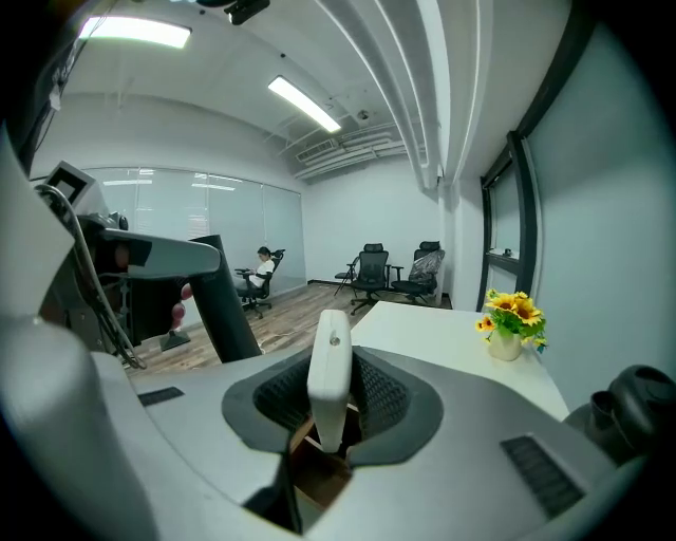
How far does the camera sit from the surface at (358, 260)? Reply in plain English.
Its depth is about 345 cm.
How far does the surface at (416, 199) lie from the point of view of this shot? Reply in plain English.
Approximately 267 cm.
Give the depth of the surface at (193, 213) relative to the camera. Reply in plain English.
Its depth is about 192 cm.
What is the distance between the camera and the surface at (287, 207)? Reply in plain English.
I'd say 351 cm.
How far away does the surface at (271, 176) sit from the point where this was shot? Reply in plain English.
It's roughly 306 cm from the lens.
